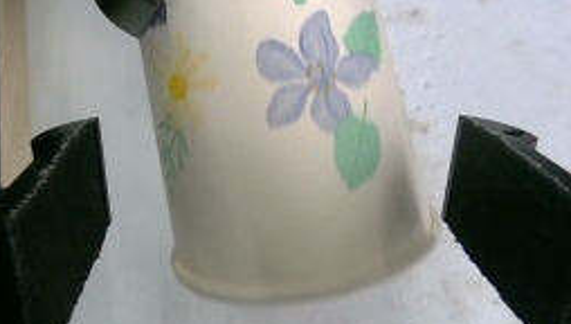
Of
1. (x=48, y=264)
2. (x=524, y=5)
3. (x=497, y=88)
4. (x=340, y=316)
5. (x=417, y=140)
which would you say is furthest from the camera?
(x=524, y=5)

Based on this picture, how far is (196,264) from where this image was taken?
123 mm

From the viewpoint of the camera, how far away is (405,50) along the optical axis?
27.1 centimetres

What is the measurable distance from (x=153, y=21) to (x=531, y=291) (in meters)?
0.10

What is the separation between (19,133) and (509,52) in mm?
257

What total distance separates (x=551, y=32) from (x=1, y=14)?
30.4 centimetres

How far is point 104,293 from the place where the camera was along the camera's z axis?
184 mm

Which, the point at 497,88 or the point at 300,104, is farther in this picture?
the point at 497,88

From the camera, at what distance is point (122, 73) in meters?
0.23

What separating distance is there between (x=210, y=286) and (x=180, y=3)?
0.232 feet

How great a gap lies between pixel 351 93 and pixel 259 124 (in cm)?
2.4

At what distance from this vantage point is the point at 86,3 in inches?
9.88

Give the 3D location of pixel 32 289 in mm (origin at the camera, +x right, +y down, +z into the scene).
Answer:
(-39, 20, 71)

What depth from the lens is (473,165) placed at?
0.11 m

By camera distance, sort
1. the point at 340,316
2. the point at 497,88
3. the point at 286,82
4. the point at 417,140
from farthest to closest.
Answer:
the point at 497,88 > the point at 417,140 > the point at 340,316 > the point at 286,82

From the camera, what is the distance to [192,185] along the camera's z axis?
122mm

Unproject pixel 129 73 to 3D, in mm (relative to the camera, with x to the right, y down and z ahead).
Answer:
(-77, -44, 234)

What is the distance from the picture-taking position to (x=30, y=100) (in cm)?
21.8

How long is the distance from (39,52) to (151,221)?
10.7cm

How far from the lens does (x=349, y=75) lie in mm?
121

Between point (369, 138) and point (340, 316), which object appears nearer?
point (369, 138)

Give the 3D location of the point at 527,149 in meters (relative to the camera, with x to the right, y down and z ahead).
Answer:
(0.044, -0.002, 0.095)
